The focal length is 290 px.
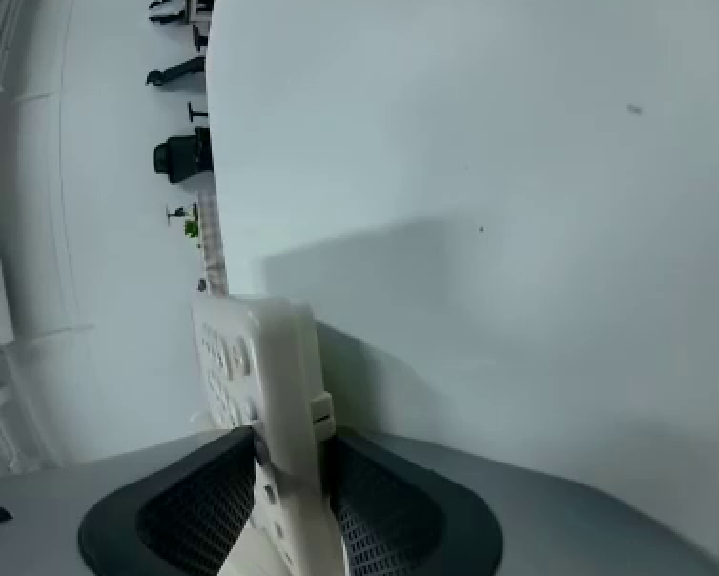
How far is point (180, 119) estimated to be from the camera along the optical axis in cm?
216.5

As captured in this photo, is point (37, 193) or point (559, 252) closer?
point (559, 252)

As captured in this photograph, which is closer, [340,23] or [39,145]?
[340,23]

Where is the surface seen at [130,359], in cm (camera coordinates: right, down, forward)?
(-209.7, 69.2, 209.3)

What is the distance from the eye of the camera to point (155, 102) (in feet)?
6.608

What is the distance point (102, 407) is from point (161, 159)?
2.469 meters

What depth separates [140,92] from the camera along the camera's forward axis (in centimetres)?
191.9

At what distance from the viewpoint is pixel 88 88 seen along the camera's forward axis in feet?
5.352

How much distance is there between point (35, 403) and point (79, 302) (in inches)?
47.34

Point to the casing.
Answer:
(275, 428)

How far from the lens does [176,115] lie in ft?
7.017

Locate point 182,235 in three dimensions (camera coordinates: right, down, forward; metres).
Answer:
(-1.610, -0.496, 2.282)

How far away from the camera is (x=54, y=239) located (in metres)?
1.644

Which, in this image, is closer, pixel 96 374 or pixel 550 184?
pixel 550 184

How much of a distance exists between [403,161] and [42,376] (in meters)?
3.417

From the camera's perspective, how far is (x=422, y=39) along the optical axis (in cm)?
6.5

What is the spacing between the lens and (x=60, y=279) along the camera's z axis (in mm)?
1699

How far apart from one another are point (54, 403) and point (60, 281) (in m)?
1.243
